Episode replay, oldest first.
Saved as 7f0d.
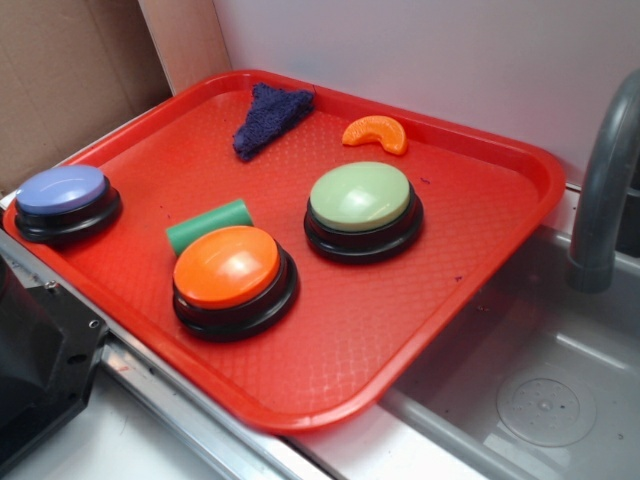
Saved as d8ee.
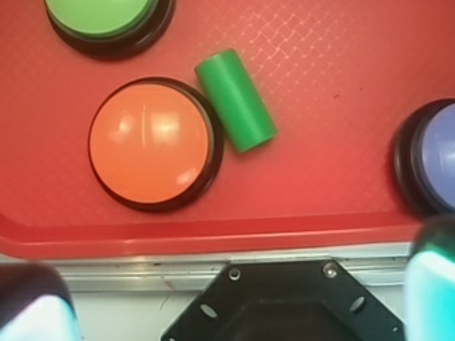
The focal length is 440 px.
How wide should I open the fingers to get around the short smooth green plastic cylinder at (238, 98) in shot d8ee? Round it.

1 inch or so.

